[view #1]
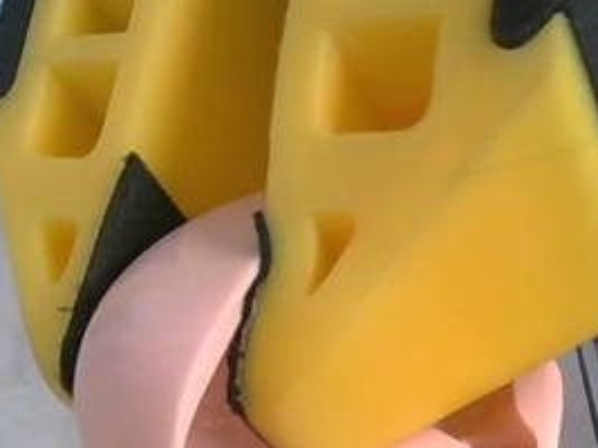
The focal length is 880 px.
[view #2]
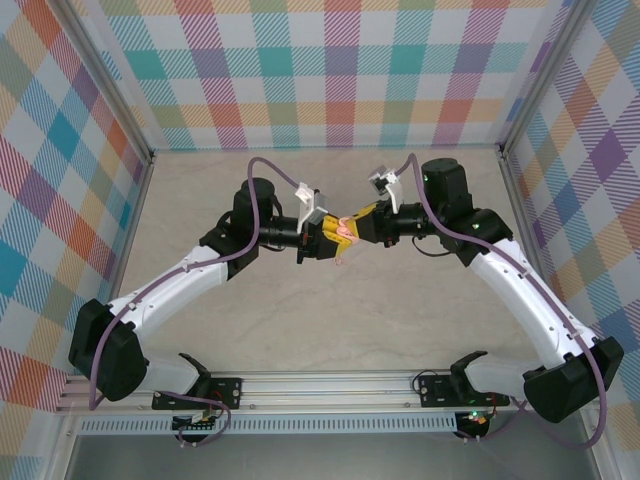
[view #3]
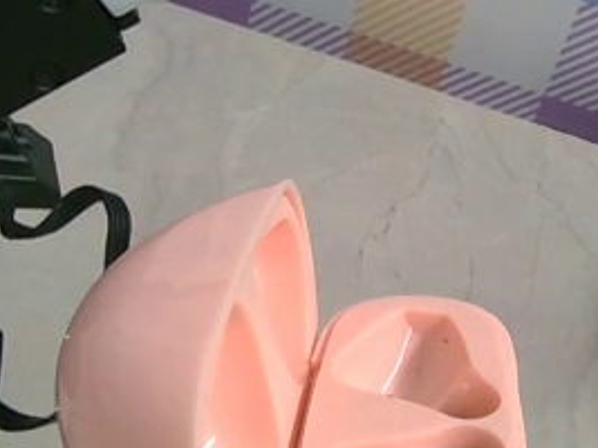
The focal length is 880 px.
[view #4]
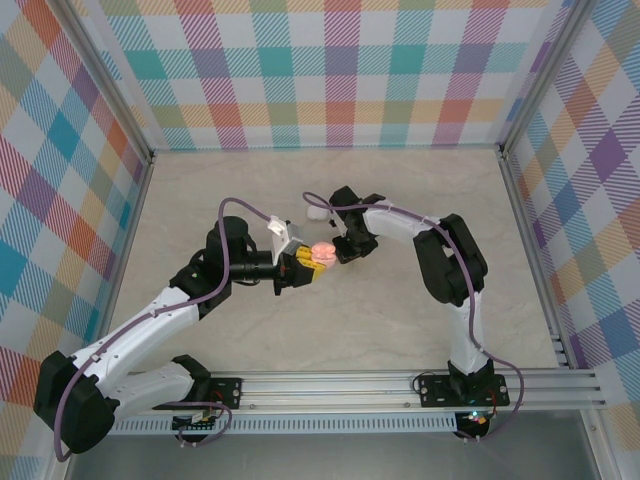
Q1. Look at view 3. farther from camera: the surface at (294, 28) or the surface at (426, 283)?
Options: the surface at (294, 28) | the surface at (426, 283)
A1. the surface at (294, 28)

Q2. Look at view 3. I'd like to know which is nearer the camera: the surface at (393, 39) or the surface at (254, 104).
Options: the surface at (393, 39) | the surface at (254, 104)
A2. the surface at (254, 104)

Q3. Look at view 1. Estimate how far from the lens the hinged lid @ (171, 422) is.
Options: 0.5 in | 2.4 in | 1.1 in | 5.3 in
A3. 2.4 in

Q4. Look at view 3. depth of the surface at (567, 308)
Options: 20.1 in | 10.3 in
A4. 20.1 in

